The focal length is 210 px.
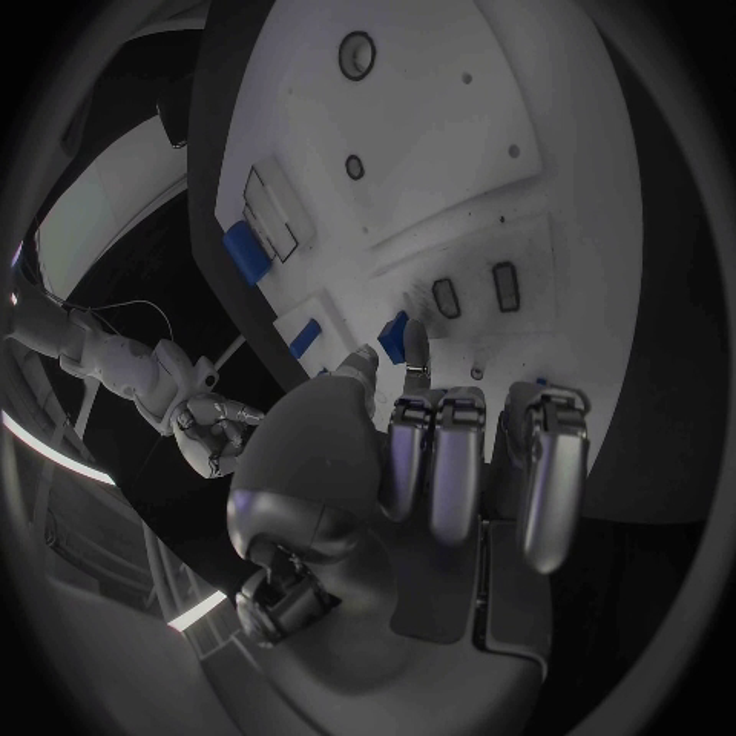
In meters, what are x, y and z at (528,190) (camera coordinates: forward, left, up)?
(0.065, -0.071, 0.065)

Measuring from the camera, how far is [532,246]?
73 mm

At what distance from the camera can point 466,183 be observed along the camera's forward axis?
75mm

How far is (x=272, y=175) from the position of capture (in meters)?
0.129

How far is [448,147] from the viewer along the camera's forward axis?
0.227 ft

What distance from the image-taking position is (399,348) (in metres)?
0.140

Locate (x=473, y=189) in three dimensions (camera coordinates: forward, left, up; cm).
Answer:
(7.5, -4.6, 6.6)

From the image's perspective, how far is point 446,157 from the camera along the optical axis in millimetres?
72

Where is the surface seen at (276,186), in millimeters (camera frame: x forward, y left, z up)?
(132, 76, 117)

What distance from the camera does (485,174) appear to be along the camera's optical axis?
2.67 inches

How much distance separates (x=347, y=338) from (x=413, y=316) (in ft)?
0.302

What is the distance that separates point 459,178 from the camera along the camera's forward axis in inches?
2.97

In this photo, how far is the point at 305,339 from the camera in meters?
0.214
